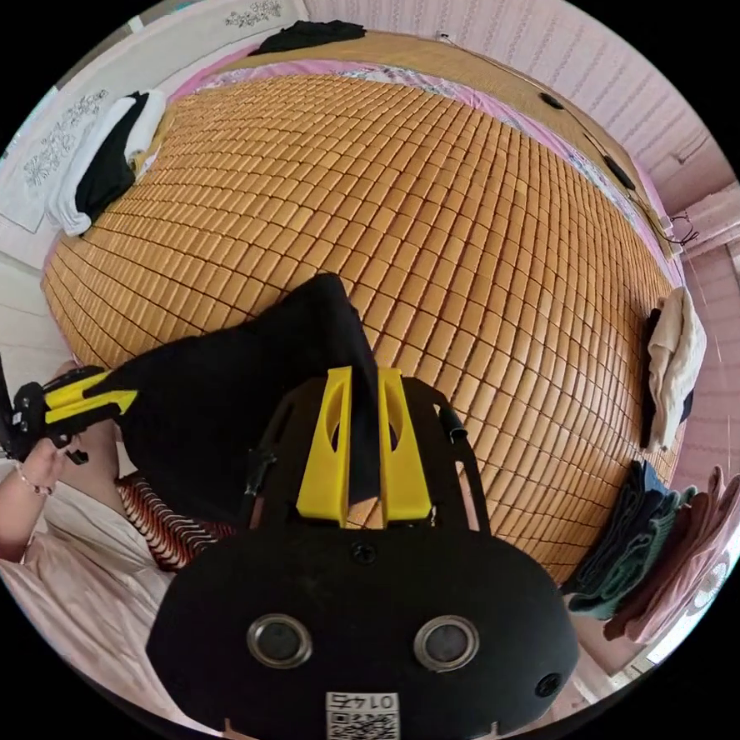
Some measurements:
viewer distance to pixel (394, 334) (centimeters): 24.3
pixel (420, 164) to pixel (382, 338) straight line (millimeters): 281
